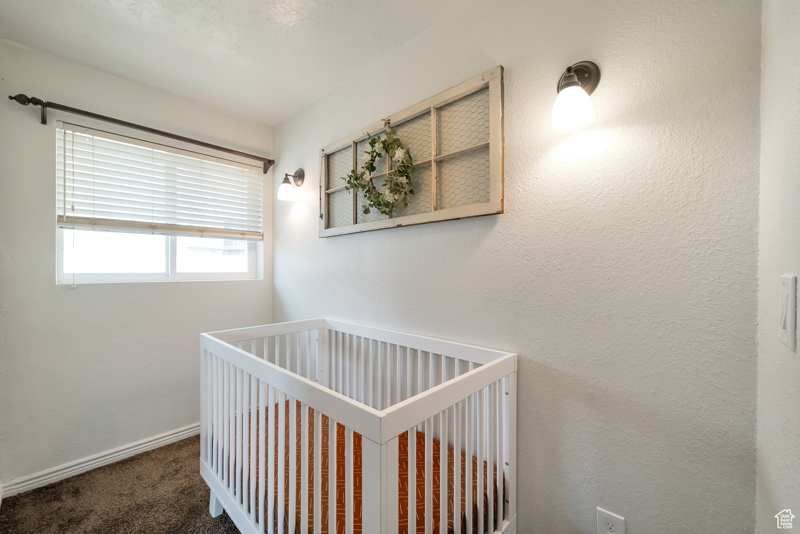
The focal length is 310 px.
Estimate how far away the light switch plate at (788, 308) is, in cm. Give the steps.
Edges: (788, 275), (787, 347)
Actual size ≈ 14.7 cm
Size in pixels = √((788 - 787)² + (347 - 275)²) = 72 px
Depth = focal length · actual size / size in pixels = 310 · 14.7 / 72 = 63.3 cm
